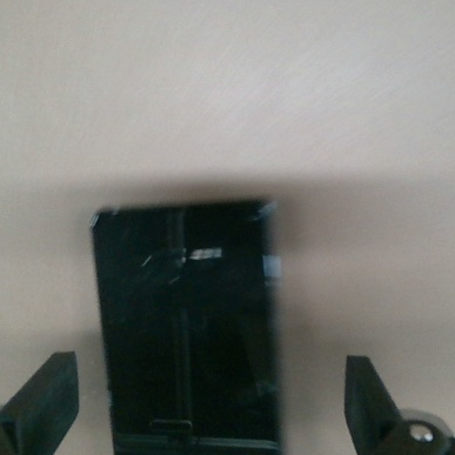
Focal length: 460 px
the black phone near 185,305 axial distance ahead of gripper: 0.019 m
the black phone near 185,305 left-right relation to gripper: Left
